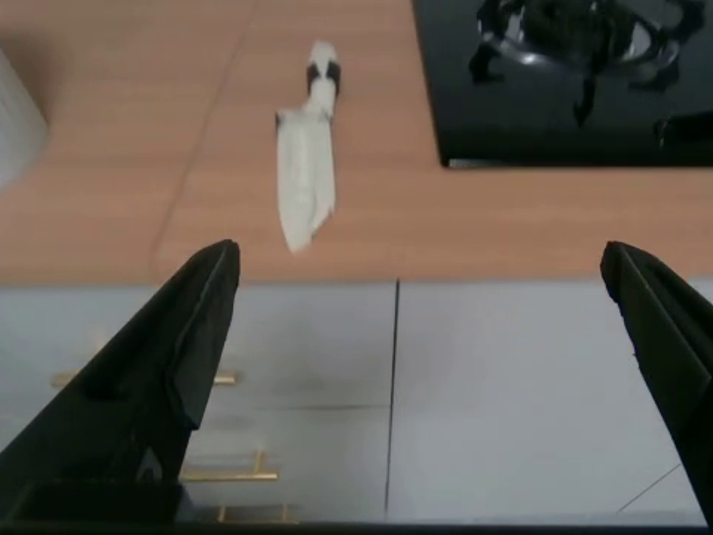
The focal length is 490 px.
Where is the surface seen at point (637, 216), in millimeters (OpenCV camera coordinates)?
(210, -38, 348)

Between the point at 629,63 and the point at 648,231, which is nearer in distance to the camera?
the point at 648,231

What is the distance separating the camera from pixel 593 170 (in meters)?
0.382

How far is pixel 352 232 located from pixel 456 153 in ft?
0.380

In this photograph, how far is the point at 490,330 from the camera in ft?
1.234

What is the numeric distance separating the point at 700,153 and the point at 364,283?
30.5 cm

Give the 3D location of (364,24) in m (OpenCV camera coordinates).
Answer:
(0.009, -0.270, 0.537)

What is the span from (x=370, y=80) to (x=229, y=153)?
0.525ft

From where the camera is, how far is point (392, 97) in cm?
44.4

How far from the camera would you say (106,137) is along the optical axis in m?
0.405

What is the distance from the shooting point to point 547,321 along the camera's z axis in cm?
36.4

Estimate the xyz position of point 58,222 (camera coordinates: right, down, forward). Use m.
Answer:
(-0.204, -0.031, 0.344)

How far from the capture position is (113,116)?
0.423 m

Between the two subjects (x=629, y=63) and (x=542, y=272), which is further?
(x=629, y=63)

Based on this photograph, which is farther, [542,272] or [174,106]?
[174,106]

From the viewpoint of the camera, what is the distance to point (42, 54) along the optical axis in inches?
19.49

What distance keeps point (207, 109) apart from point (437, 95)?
204 millimetres

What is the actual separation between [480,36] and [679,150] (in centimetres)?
23.5

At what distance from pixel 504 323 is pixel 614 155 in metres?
0.170

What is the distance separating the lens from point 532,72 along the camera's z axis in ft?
1.522

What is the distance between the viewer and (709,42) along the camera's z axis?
1.616 feet
